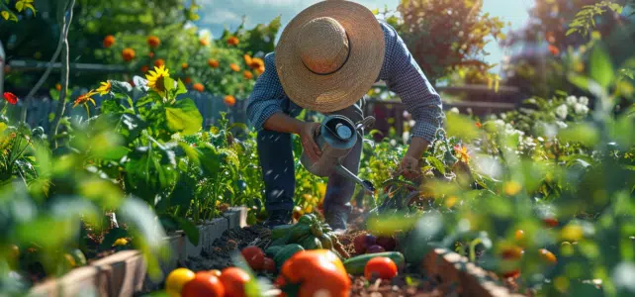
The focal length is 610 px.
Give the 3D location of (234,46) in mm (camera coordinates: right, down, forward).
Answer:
(-1257, -1558, 9281)

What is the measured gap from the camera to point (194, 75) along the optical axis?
8.02 meters

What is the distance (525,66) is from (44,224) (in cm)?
1012

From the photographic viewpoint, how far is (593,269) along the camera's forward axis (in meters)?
1.21

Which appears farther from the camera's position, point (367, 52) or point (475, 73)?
point (475, 73)

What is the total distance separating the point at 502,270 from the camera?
1.23m

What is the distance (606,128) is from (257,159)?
7.33 ft

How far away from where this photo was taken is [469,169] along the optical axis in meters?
2.18

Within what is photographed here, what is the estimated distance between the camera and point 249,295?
1108mm

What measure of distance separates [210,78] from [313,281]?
657 centimetres

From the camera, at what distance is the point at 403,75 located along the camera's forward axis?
2715 millimetres

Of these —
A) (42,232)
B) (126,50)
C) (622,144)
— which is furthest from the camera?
(126,50)

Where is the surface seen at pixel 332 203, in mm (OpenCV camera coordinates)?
(75, 269, 2986)

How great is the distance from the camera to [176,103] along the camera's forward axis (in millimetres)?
1850

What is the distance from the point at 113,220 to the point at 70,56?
392 inches

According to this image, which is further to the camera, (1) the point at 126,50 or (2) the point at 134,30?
(2) the point at 134,30

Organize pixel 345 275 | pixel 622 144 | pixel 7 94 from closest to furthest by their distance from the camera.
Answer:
pixel 622 144, pixel 345 275, pixel 7 94

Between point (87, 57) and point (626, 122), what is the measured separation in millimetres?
11354

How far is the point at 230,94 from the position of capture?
7250 millimetres

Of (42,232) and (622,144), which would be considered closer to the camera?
(42,232)

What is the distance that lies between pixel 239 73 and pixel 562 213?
6953 mm

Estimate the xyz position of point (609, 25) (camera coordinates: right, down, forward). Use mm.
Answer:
(4137, -1743, 8633)

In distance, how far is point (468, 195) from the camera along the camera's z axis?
1.71 m
